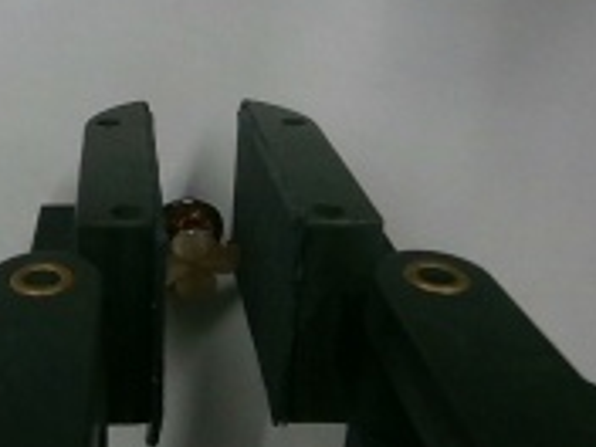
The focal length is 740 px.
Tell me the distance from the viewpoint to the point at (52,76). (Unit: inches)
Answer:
I'd estimate 4.8 inches.
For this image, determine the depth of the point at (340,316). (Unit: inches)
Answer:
Depth: 3.0 inches.
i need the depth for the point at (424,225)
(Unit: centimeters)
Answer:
Around 12.0 centimeters.
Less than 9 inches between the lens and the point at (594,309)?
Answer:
yes
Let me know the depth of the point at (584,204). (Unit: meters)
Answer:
It's about 0.125 meters away.
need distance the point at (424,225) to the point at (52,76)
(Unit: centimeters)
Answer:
That's roughly 6.7 centimeters.
